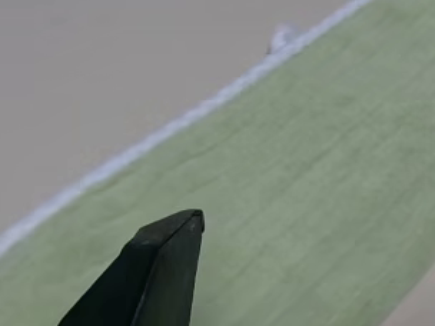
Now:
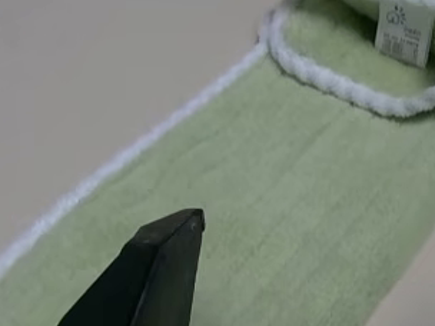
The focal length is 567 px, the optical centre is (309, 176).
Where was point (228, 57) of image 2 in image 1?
[235, 65]
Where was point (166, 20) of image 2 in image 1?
[178, 19]
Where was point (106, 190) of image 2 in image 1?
[87, 200]
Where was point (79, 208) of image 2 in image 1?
[57, 216]
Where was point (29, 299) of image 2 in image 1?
out of view
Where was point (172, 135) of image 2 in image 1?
[164, 145]
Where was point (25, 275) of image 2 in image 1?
out of view
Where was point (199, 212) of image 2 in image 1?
on the gripper
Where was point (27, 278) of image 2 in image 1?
out of view
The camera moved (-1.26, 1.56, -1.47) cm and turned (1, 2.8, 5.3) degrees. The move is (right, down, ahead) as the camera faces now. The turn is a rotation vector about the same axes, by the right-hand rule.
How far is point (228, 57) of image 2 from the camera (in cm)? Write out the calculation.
Match in image 1: (235, 65)
Lens distortion: small
Corrected for the turn = (235, 65) rotated by (-1, -2.8, -5.3) degrees = (197, 83)
Disparity in x = 197 - 228 = -31 px
Pixels from centre = 197 - 309 = -112 px
Depth = (focal length · move right - pixels from centre · move ahead) / disparity = (567 · (-1.26) - (-112) · (-1.47)) / (-31) = (-714.42 - 164.64) / (-31) = -879.06 / (-31) = 28.4 cm
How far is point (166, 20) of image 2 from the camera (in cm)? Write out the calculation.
Match in image 1: (178, 19)
Lens distortion: small
Corrected for the turn = (178, 19) rotated by (-1, -2.8, -5.3) degrees = (135, 42)
Disparity in x = 135 - 166 = -31 px
Pixels from centre = 135 - 309 = -174 px
Depth = (focal length · move right - pixels from centre · move ahead) / disparity = (567 · (-1.26) - (-174) · (-1.47)) / (-31) = (-714.42 - 255.78) / (-31) = -970.2 / (-31) = 31.3 cm
